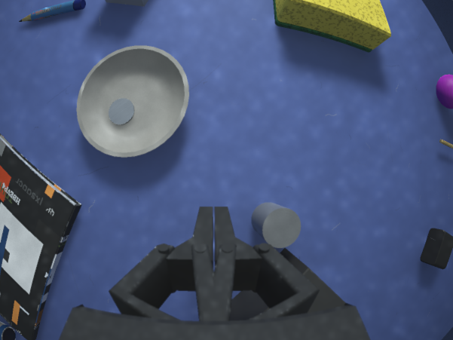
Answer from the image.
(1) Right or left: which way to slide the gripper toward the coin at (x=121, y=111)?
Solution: Left.
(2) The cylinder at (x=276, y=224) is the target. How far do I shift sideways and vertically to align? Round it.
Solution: Right 0.04 meters, down 0.00 meters.
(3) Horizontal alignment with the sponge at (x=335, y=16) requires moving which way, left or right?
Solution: Right.
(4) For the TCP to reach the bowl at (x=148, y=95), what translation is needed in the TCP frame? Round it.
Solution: Left 0.05 meters, up 0.06 meters, forward 0.06 meters.
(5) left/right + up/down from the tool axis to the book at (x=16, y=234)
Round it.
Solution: Left 0.17 meters, down 0.03 meters.
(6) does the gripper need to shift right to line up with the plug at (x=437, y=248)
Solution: Yes.
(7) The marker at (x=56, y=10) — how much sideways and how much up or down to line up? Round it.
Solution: Left 0.16 meters, up 0.16 meters.
